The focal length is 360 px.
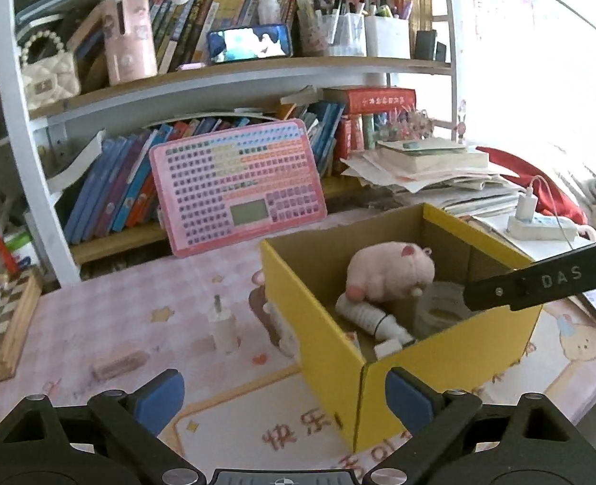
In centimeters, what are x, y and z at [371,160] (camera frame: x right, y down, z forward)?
(16.3, -18.5, 77.1)

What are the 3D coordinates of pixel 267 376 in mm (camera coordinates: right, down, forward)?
(-33, 144, 363)

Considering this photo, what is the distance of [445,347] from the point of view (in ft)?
0.810

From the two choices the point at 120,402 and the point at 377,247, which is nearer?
the point at 120,402

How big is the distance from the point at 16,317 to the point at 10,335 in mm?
45

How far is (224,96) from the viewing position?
0.799 meters

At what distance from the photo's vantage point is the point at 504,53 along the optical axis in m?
1.164

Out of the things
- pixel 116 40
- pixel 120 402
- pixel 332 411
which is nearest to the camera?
pixel 120 402

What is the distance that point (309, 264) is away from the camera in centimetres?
42.8

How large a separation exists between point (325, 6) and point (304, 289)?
59.8 cm

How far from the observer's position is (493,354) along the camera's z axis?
0.975 ft

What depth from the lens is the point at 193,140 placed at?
63.7 cm

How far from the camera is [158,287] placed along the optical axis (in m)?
0.540

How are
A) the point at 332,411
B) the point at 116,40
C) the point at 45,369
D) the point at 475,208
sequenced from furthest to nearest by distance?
the point at 475,208 → the point at 116,40 → the point at 45,369 → the point at 332,411

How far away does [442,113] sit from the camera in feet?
3.005

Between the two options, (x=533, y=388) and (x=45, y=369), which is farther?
(x=45, y=369)

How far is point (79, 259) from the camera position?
59.5 cm

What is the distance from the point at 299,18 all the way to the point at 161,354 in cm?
68.5

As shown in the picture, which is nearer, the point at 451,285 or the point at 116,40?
the point at 451,285

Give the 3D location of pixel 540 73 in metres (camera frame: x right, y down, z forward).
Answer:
(1.154, -0.854, 1.277)

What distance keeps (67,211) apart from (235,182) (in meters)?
0.351

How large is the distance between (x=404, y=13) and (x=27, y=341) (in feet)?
3.158

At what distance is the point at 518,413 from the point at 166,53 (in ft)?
2.382
